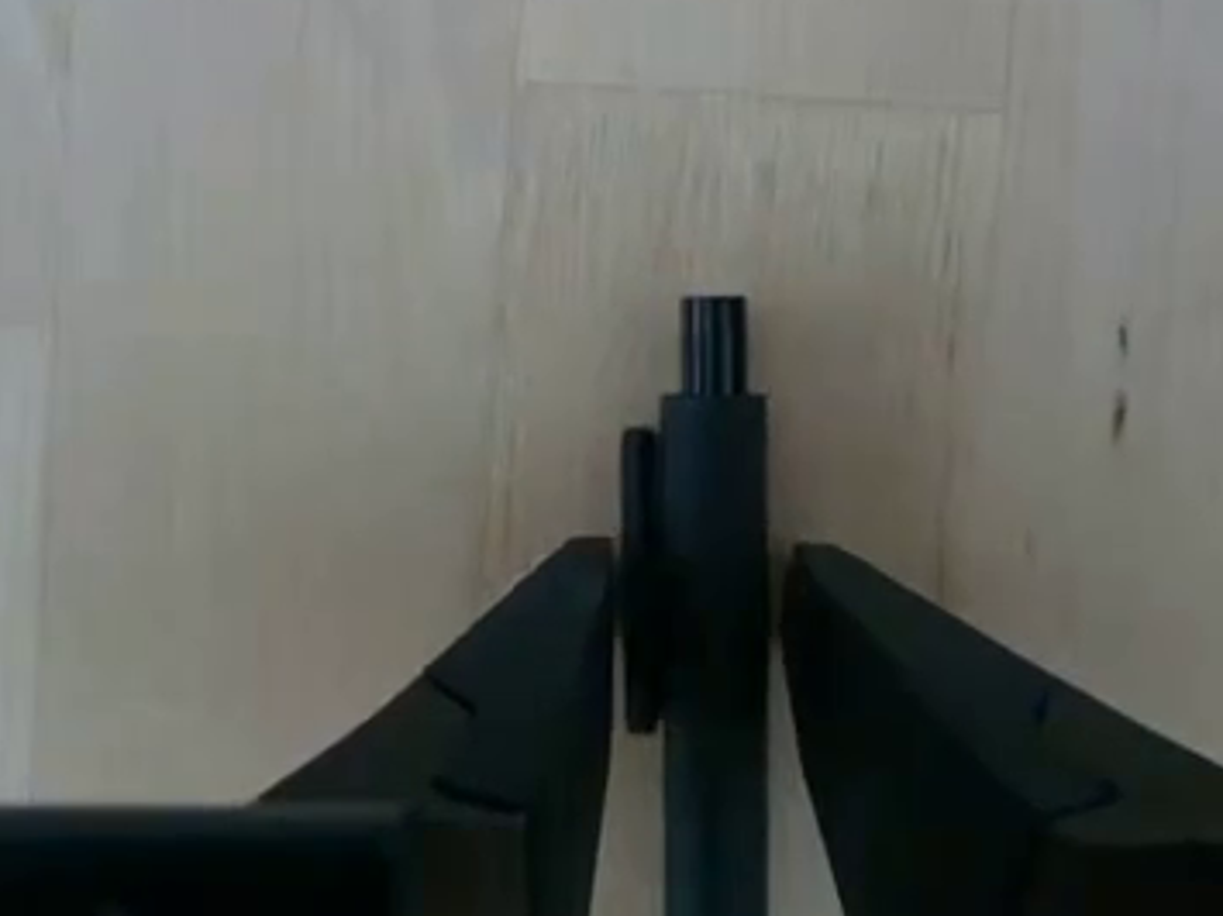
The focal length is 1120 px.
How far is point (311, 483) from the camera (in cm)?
10.2
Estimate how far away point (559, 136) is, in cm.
9.7
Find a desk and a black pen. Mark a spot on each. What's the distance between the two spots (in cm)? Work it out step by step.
Desk: at (108, 194), depth ~ 10.2 cm
Black pen: at (714, 642), depth ~ 9.3 cm
Offset in the image plane ~ 6.7 cm
Depth offset = 10.2 - 9.3 = 0.9 cm
Total distance = sqrt(offset in the image plane**2 + depth offset**2) = sqrt(6.7**2 + 0.9**2) = 6.8 cm
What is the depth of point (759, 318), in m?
0.10
